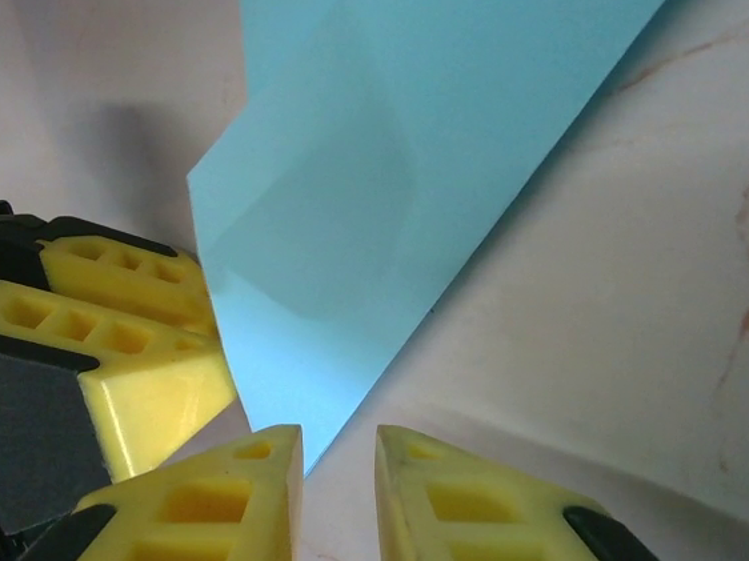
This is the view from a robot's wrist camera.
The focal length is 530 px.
Tell me the gap between the fingertips and the blue paper near (380,152). A rough figure will do. Reply in plain English.
=> The straight-line distance between the gripper tips and the blue paper near (380,152) is 6cm.
